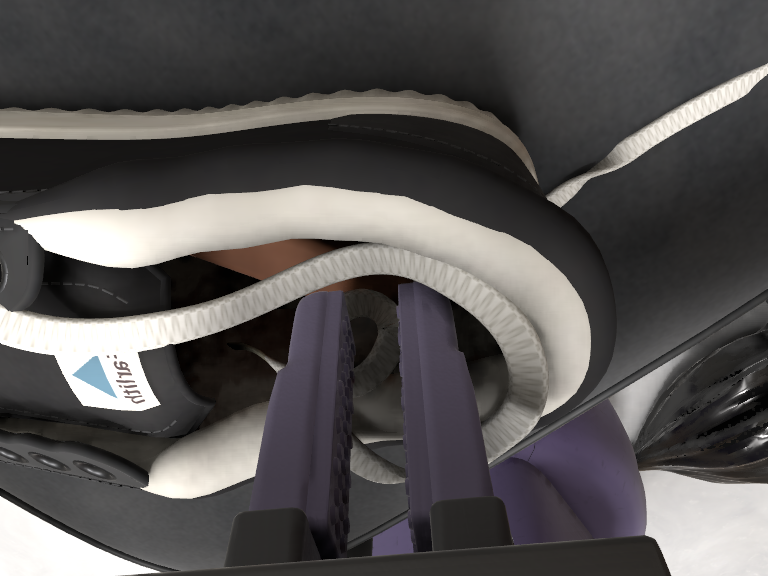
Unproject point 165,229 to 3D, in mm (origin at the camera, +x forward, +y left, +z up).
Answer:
(104, 40, 11)

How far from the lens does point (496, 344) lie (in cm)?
14.5

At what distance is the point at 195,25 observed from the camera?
0.561 feet

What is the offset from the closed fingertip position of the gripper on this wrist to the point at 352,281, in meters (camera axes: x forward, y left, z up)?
(0.014, 0.006, 0.008)

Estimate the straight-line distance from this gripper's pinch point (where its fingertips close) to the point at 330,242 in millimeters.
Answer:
25

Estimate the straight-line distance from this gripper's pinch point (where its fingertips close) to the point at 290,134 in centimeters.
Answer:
4.9

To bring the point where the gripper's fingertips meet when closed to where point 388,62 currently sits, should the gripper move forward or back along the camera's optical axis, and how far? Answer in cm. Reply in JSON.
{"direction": "forward", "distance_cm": 4.3}

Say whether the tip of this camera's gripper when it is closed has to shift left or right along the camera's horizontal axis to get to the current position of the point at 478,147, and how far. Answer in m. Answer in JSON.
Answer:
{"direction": "right", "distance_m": 0.024}

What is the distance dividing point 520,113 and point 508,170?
0.063 metres

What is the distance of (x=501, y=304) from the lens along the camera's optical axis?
103 millimetres

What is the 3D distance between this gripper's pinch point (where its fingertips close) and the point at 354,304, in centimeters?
1.4

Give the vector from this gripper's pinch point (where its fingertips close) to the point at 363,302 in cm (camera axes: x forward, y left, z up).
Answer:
(1.1, 0.3, 0.2)

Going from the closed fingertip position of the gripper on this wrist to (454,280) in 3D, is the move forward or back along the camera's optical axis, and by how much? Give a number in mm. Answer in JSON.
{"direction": "back", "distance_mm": 23}

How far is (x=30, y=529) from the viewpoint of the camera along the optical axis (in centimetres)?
94.2

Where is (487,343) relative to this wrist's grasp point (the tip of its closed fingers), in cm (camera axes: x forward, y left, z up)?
(1.8, -2.9, -0.8)

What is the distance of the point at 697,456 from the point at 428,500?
2.594 feet

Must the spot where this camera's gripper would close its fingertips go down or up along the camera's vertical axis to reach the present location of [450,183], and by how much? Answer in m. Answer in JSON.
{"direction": "up", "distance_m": 0.024}

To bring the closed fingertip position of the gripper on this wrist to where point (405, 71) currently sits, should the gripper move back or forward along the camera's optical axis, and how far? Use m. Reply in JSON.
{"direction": "forward", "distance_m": 0.044}

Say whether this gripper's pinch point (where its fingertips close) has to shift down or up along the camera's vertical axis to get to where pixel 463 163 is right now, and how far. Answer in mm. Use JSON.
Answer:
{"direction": "up", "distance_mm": 29}

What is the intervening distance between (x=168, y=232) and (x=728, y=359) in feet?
2.575
